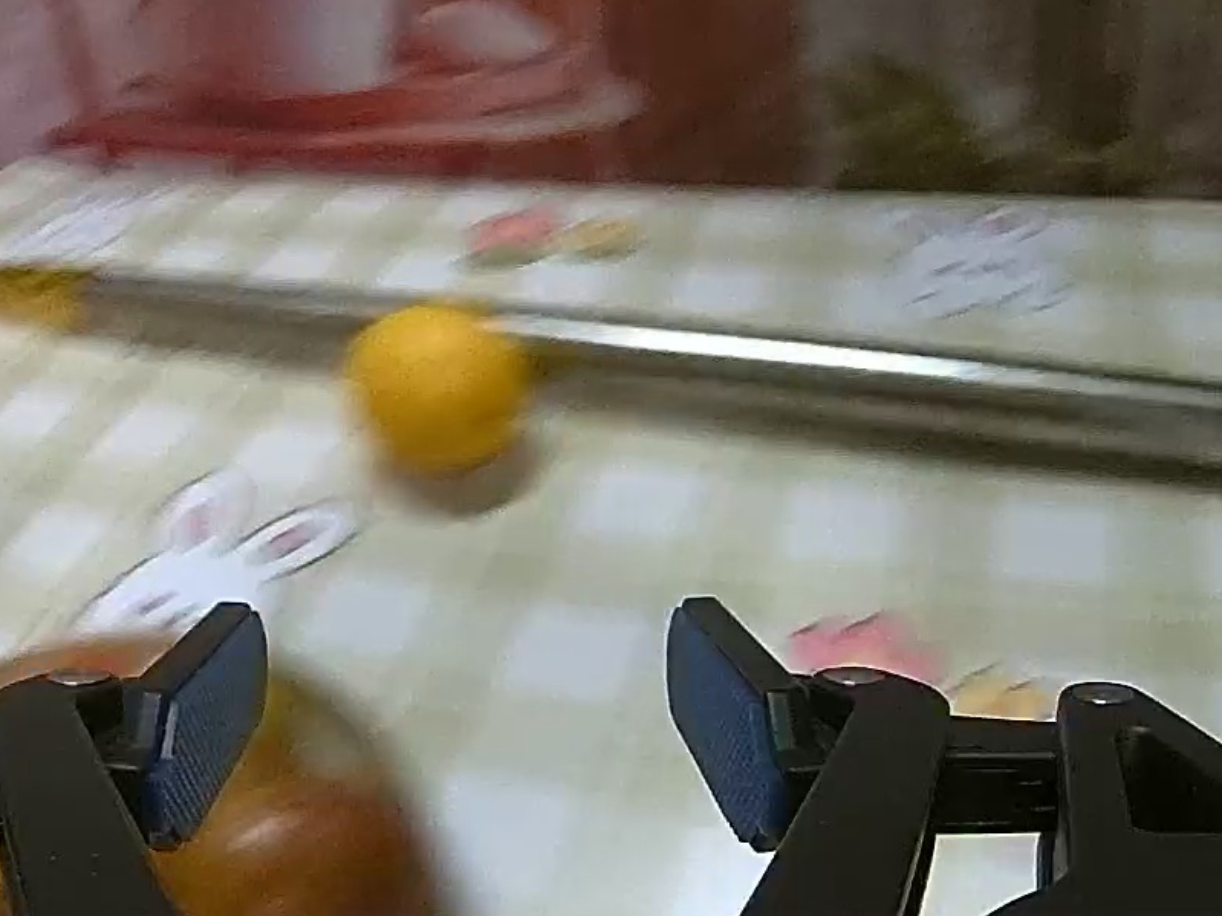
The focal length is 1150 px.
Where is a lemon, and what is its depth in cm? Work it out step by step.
Pixel: (436, 380)
Edges: (410, 308), (477, 466)
Span in pixels = √((477 - 410)² + (466 - 308)²) = 172 px
Actual span ≈ 5.5 cm
Distance from the camera = focal length · actual span / span in pixels = 1150 · 5.5 / 172 = 36.8 cm
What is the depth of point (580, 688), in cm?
29.9
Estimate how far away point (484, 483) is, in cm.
37.4
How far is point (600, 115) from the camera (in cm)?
71.4
